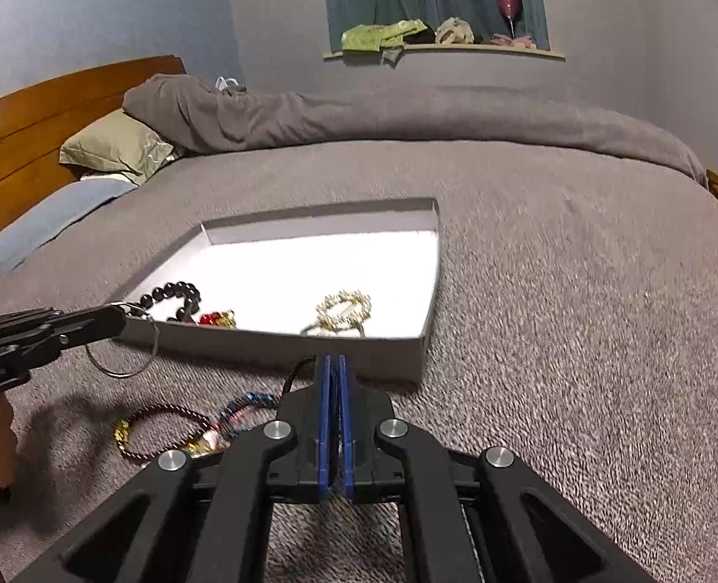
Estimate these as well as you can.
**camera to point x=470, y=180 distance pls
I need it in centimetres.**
Its depth is about 47cm.

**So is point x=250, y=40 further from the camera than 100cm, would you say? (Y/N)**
Y

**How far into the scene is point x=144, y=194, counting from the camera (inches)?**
It's about 29in away.

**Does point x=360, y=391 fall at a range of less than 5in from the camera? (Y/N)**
Y

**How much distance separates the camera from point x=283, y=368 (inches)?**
8in or so.

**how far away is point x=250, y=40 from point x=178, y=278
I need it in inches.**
Approximately 96in.

